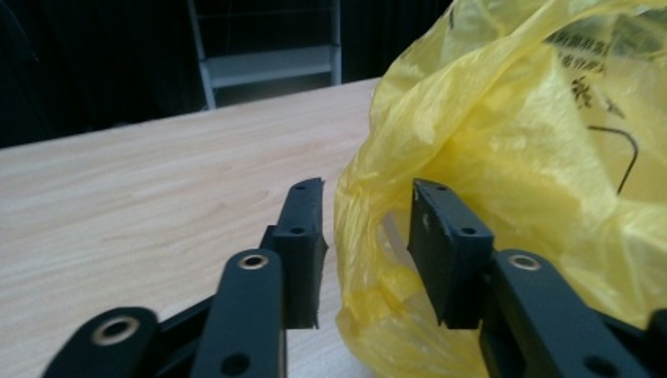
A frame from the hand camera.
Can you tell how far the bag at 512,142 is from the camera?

It's roughly 10.1 cm from the lens.

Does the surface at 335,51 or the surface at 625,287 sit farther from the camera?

The surface at 335,51 is the farther one.

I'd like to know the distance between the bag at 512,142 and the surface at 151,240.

I get 27.3 cm.

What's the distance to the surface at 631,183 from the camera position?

The depth is 15.6 cm.

